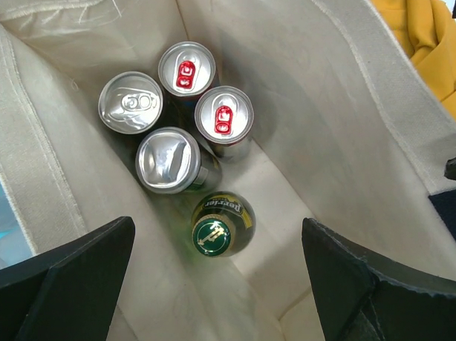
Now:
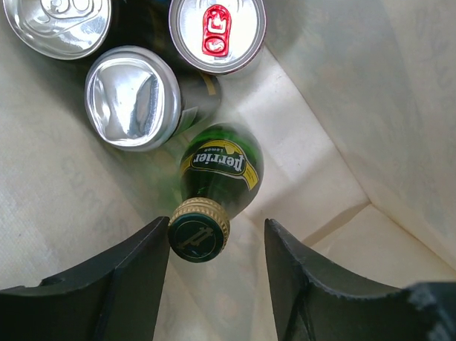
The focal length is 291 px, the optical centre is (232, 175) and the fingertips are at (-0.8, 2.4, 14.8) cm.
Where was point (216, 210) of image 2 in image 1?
[225, 220]
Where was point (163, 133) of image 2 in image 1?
[185, 181]
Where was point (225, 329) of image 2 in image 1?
out of view
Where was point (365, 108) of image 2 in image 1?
[325, 171]
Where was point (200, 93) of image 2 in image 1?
[208, 165]
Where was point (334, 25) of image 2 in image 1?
[295, 121]
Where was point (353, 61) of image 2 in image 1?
[310, 142]
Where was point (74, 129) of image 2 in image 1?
[125, 175]
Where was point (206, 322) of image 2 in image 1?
[215, 332]
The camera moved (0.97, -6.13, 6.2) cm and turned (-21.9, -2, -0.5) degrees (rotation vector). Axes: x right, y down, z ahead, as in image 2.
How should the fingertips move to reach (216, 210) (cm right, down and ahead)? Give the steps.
In image 1: (225, 220)
Lens distortion: small
Corrected for the turn = (225, 220) rotated by (21.9, 2, 0.5) degrees = (235, 107)
Shift in y = 107 - 210 = -103 px
Pixels from centre = 107 - 175 = -68 px
Depth = (focal length × move down - pixels from centre × move ahead) / shift = (291 × (-6.13) - (-68) × 6.2) / (-103) = (-1783.83 - (-421.6)) / (-103) = -1362.23 / (-103) = 13.2 cm
Right of the camera = (x - centre x) × depth / focal length = (216 - 232) × 13.2 / 291 = -0.7 cm
Down from the camera = (y - centre y) × depth / focal length = (210 - 175) × 13.2 / 291 = 1.6 cm
From the fingertips = (right, down, depth) - fingertips = (-0.7, 1.6, 13.2) - (-0.8, 2.4, 14.8) = (0.1, -0.8, -1.6) cm
Is that point where the fingertips would close? maybe
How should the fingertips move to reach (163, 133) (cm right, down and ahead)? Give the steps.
In image 1: (185, 181)
Lens distortion: small
Corrected for the turn = (185, 181) rotated by (21.9, 2, 0.5) degrees = (193, 65)
Shift in y = 65 - 133 = -68 px
Pixels from centre = 65 - 175 = -110 px
Depth = (focal length × move down - pixels from centre × move ahead) / shift = (291 × (-6.13) - (-110) × 6.2) / (-68) = (-1783.83 - (-682)) / (-68) = -1101.83 / (-68) = 16.2 cm
Right of the camera = (x - centre x) × depth / focal length = (163 - 232) × 16.2 / 291 = -3.8 cm
Down from the camera = (y - centre y) × depth / focal length = (133 - 175) × 16.2 / 291 = -2.3 cm
From the fingertips = (right, down, depth) - fingertips = (-3.8, -2.3, 16.2) - (-0.8, 2.4, 14.8) = (-3.0, -4.7, 1.4) cm
Is that point where the fingertips would close? no
